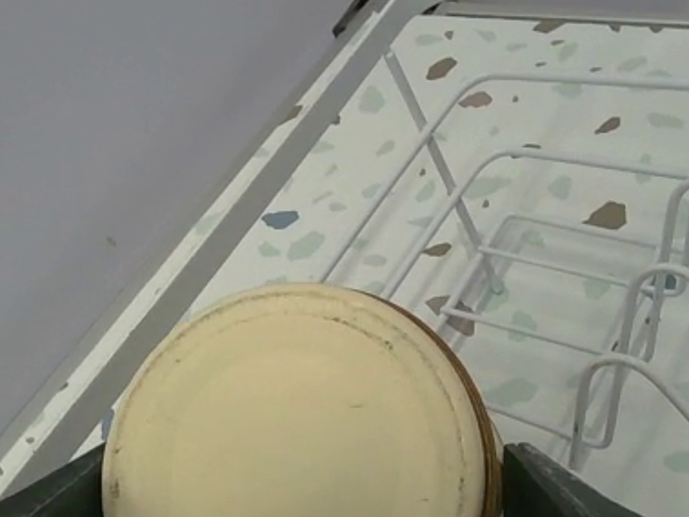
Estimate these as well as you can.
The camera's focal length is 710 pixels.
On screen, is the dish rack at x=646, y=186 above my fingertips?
Yes.
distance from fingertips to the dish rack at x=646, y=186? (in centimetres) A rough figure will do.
About 21 cm.
